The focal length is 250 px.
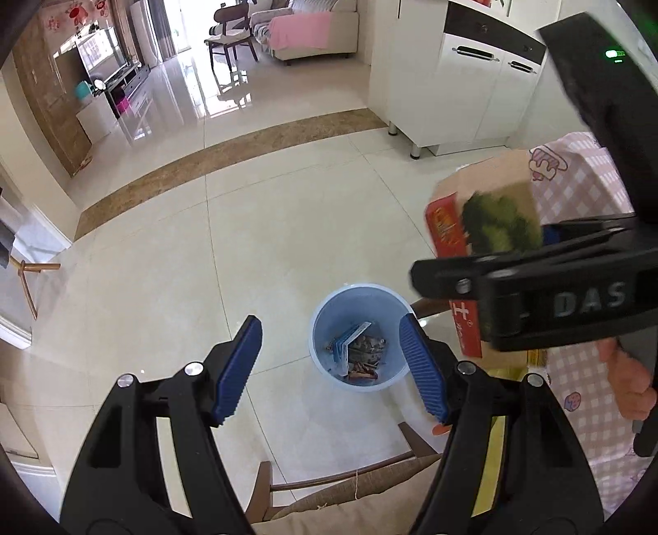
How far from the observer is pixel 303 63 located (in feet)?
6.42

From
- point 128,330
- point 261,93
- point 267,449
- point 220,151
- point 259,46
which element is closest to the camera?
point 267,449

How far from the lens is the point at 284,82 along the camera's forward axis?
1.70 m

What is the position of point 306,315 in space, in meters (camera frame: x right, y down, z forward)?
(-0.074, 0.187, 0.774)

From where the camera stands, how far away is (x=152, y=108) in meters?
1.72

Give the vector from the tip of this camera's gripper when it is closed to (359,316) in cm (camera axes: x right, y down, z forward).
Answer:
(7.6, 12.7, 51.9)

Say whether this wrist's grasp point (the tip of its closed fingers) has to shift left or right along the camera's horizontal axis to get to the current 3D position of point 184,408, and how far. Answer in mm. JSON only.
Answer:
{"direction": "left", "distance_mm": 42}

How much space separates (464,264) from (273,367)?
72.2 cm

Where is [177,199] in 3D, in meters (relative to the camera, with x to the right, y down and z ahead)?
(-0.735, -0.263, 1.033)

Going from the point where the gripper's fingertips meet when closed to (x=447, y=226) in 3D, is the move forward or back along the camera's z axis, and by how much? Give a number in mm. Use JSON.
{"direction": "forward", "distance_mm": 43}

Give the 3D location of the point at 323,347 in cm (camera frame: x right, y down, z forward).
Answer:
(-2.1, 24.4, 63.4)

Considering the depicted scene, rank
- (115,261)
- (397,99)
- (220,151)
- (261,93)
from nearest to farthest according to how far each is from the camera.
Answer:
1. (115,261)
2. (397,99)
3. (220,151)
4. (261,93)

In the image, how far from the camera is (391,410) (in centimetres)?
62.2

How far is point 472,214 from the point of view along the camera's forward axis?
15.5cm

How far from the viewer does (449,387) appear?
70 mm

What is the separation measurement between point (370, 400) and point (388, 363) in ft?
0.47

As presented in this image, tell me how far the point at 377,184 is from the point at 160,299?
3.285ft

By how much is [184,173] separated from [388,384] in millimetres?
1320

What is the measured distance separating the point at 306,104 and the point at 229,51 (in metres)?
1.79

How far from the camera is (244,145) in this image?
4.029 ft

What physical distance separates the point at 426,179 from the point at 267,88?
1.46 metres

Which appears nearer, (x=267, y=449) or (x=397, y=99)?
(x=267, y=449)

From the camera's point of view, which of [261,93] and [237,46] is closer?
[261,93]

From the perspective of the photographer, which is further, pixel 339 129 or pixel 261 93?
pixel 261 93

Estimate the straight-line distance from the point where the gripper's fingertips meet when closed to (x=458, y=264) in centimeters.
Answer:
7.1

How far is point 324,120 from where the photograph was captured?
134.5 centimetres

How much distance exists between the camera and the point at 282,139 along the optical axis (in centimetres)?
124.1
